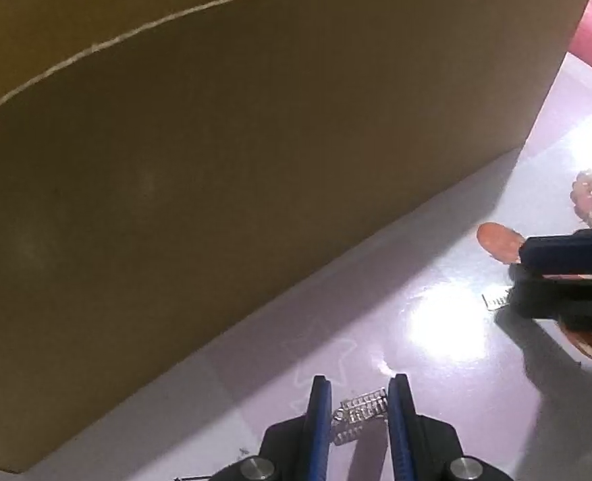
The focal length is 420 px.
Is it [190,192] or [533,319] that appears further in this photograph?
[533,319]

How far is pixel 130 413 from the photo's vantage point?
111mm

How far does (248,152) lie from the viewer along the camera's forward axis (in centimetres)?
7.9

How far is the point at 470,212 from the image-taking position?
15.2 cm

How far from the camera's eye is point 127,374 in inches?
4.13

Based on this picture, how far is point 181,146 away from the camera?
0.067 meters

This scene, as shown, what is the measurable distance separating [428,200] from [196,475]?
0.126 metres

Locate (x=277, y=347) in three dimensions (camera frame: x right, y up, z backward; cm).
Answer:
(-0.6, -3.2, -12.3)

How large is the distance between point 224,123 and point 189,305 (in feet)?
0.170

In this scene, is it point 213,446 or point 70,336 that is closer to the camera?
point 70,336

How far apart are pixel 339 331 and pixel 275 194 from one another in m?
0.053

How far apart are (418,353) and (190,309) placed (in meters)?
0.069

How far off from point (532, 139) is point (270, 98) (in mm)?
162

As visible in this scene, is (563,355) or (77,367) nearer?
(77,367)

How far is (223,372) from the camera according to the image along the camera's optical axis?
11.8 cm

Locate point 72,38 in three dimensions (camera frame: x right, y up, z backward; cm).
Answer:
(-12.3, 11.1, -18.2)

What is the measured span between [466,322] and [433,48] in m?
0.085

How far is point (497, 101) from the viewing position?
0.127 meters

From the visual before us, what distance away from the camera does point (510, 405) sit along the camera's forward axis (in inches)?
4.20

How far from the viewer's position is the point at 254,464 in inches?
2.85

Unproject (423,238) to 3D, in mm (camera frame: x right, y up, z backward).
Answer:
(46, 1, -145)
